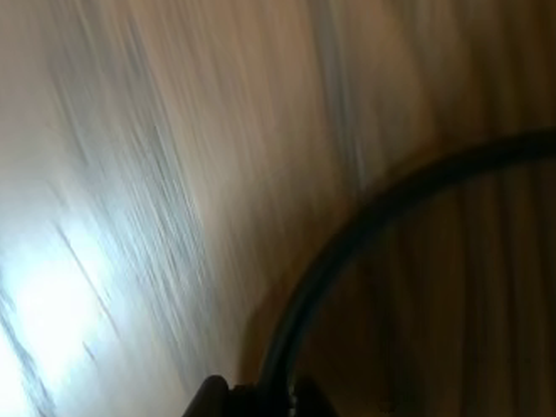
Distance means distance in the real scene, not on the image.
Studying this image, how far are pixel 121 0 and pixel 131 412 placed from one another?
7.6cm

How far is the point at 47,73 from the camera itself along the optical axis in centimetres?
9.4

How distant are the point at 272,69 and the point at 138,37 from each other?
0.077 feet

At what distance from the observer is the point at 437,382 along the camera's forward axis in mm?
97

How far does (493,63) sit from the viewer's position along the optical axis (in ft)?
0.30

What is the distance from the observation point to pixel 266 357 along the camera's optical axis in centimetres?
9.7

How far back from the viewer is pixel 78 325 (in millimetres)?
102

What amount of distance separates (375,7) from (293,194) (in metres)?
0.03

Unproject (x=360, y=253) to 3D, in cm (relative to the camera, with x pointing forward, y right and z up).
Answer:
(9.2, 1.4, -0.7)

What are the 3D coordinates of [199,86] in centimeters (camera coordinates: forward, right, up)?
(9.4, -1.4, 2.1)

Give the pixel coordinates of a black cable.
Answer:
[427,182]

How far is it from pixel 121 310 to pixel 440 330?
58mm

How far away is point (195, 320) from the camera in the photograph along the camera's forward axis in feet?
0.33

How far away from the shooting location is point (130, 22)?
92mm

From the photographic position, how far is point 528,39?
0.09 m
